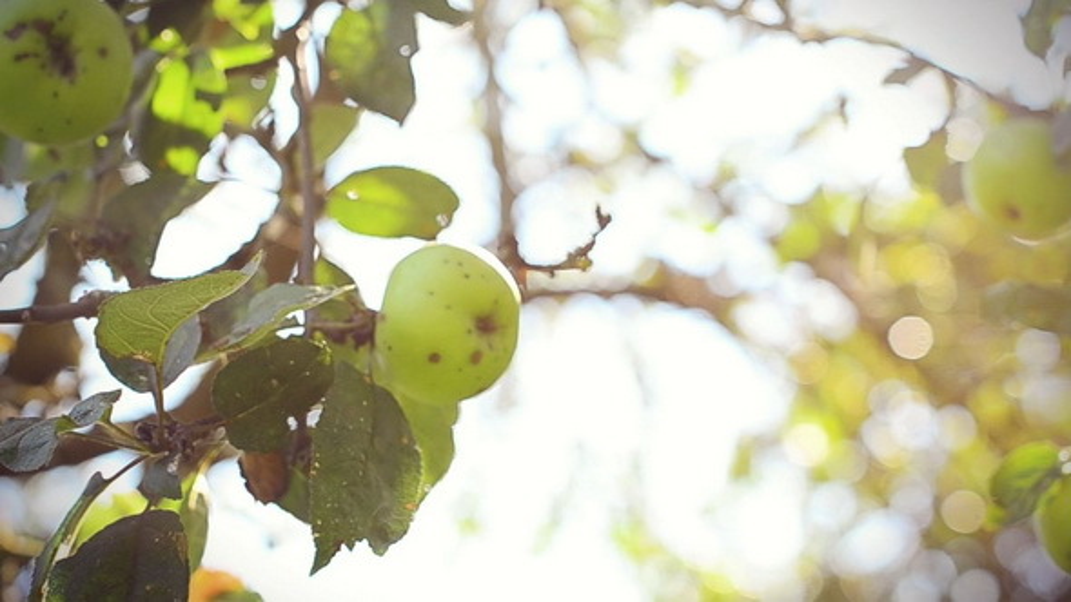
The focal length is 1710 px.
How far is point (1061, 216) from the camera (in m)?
0.75
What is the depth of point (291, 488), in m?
0.64
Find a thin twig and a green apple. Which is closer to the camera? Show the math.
Thin twig: pixel (305, 158), depth ≈ 67.6 cm
Green apple: pixel (445, 325), depth ≈ 60.8 cm
Compare the depths: 60.8 < 67.6
Answer: green apple
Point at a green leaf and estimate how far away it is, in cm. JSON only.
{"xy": [360, 468], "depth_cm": 57.8}
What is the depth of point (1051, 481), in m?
0.70
